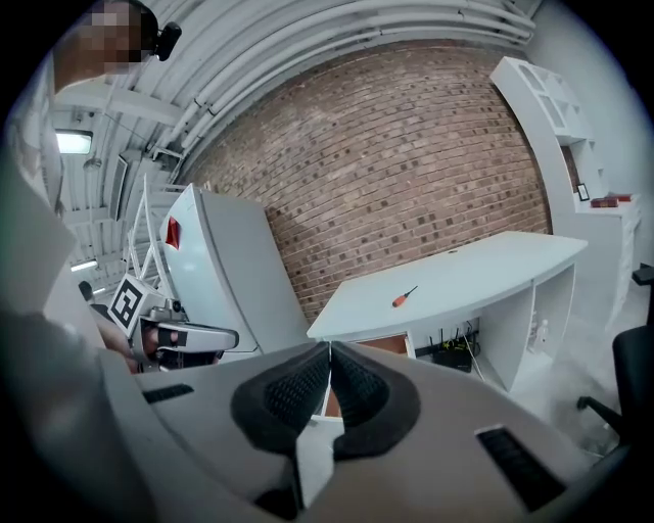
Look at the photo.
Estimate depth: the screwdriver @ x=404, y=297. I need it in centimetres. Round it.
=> Around 50 centimetres.
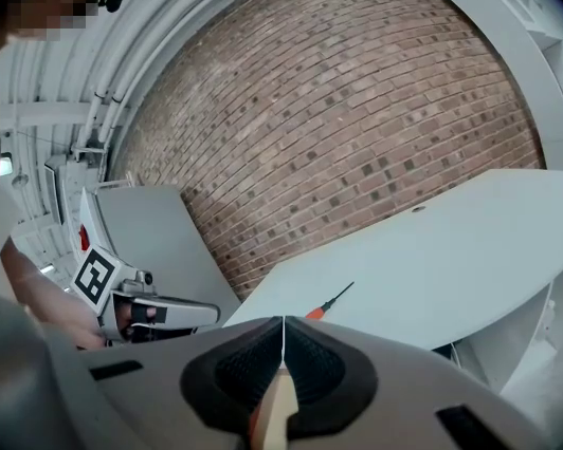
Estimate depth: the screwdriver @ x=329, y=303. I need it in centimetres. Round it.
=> Around 31 centimetres.
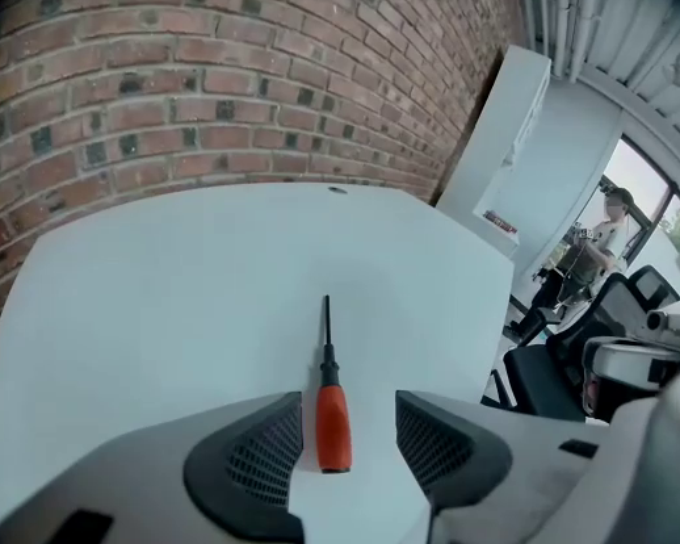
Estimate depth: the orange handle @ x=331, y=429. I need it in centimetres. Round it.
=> Around 11 centimetres.
